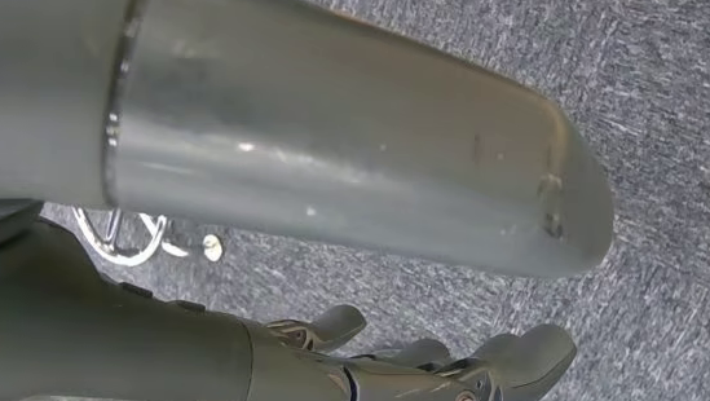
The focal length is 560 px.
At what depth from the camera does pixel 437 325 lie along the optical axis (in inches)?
30.96

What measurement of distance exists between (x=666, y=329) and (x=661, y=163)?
0.633 ft

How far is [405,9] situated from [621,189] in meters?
0.371

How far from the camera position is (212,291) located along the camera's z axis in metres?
1.027

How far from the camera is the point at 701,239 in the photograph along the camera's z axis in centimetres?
57.0

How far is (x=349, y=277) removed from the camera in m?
0.865

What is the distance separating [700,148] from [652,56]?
0.113 m

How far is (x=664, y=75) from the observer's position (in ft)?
1.885

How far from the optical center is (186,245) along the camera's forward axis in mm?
1019

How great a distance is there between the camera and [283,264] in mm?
936

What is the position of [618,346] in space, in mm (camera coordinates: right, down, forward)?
(320, 177, 639)

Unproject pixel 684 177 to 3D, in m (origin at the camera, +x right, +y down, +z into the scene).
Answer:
(0.363, -0.025, 0.574)

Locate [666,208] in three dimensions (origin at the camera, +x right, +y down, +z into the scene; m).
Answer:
(0.351, 0.009, 0.589)

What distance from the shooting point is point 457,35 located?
71.7 centimetres

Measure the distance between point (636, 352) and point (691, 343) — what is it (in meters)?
0.062

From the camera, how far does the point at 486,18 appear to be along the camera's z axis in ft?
2.263

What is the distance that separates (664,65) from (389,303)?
487mm
